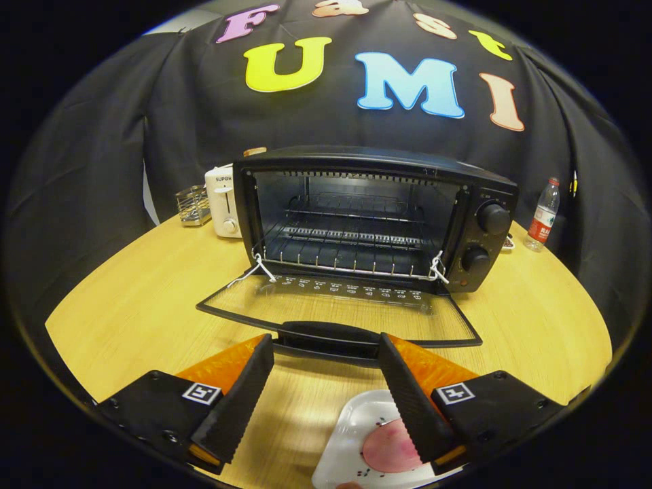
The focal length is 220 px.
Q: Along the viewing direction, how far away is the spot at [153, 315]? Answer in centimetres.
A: 19.1 centimetres
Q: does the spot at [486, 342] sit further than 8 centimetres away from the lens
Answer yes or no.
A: yes
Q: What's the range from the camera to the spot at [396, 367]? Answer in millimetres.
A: 96 millimetres
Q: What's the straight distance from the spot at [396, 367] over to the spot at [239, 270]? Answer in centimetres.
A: 25.1 centimetres
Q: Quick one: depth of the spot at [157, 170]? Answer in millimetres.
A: 674 millimetres
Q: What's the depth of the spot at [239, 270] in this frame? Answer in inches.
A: 11.3 inches
